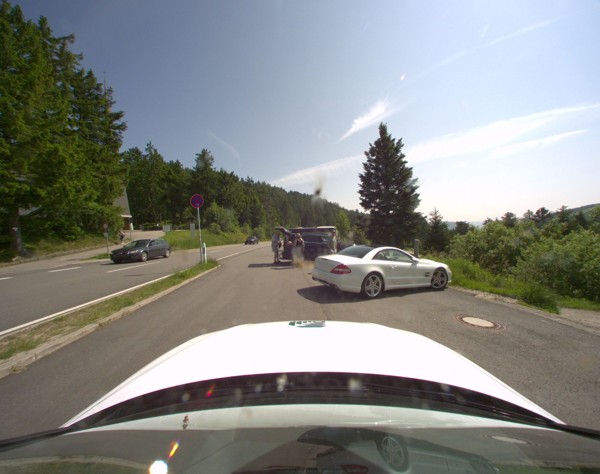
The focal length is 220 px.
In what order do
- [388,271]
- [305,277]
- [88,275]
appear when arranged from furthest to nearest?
[88,275] > [305,277] > [388,271]

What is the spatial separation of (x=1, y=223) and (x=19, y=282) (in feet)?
43.9

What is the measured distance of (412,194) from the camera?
734 inches

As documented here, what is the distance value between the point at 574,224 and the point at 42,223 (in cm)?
4484

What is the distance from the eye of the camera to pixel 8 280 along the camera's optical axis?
8617mm

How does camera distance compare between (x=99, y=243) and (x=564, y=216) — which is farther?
(x=99, y=243)

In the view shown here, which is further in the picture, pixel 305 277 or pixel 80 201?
pixel 80 201

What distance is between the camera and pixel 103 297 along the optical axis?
5.50 m

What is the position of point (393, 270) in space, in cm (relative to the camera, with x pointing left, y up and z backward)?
(-236, -92, -594)

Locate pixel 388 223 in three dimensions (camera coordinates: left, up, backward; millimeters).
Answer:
(-6733, 964, -17971)

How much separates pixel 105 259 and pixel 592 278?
29419 mm

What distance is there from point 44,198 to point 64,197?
42.1 inches

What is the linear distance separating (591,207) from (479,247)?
300 inches

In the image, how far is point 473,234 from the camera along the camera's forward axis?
67.7 ft

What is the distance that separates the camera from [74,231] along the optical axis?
2139 cm

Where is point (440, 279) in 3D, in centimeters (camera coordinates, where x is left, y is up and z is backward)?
(-416, -133, -686)

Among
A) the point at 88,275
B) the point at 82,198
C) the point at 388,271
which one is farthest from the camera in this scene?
the point at 82,198

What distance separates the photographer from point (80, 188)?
18019mm

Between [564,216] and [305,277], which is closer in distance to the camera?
[305,277]

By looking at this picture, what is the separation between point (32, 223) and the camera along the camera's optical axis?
1761cm

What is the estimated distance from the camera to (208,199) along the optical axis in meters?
64.7

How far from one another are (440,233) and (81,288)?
30448mm

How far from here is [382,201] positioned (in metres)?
19.3
